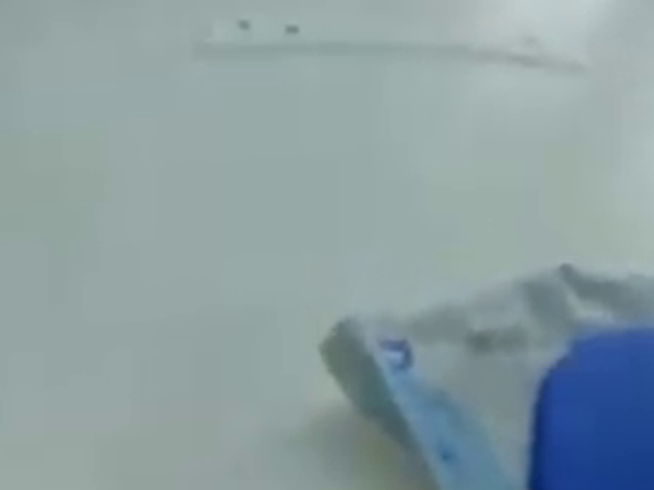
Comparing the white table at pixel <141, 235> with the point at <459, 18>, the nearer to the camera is the white table at pixel <141, 235>.
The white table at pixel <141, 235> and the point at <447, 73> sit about 217 millimetres from each other.
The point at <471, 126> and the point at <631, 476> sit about 201 millimetres from each other.
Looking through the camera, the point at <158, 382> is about 150 millimetres away.
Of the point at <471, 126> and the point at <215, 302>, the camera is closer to the point at <215, 302>.
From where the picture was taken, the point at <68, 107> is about 253 millimetres away.
